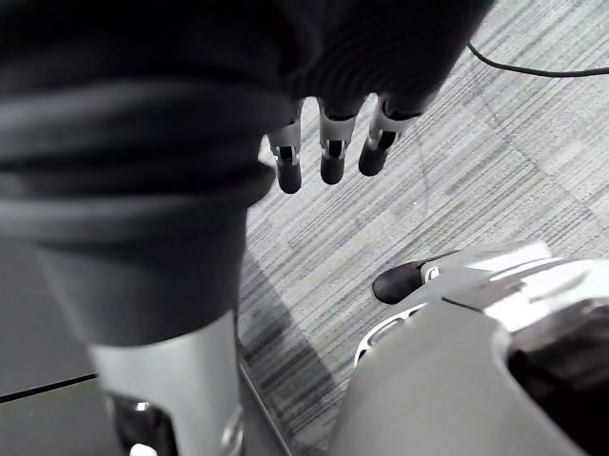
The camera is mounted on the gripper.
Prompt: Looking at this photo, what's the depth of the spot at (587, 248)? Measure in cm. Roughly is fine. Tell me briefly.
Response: 49 cm, roughly.

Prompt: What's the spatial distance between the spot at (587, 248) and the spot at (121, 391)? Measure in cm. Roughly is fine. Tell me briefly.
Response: 68 cm

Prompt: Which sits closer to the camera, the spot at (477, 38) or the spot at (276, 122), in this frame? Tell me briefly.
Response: the spot at (276, 122)

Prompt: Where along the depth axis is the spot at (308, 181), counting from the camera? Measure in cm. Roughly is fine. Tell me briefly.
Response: The spot at (308, 181) sits about 68 cm away.

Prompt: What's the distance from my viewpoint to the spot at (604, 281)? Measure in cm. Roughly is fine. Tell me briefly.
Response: Looks like 14 cm.

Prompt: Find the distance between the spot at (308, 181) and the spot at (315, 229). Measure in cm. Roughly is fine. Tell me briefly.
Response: Around 12 cm.

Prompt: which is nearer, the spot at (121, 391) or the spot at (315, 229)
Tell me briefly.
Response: The nearer one is the spot at (121, 391).

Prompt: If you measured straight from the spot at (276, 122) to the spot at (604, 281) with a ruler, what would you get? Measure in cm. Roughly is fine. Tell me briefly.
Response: It's about 17 cm.

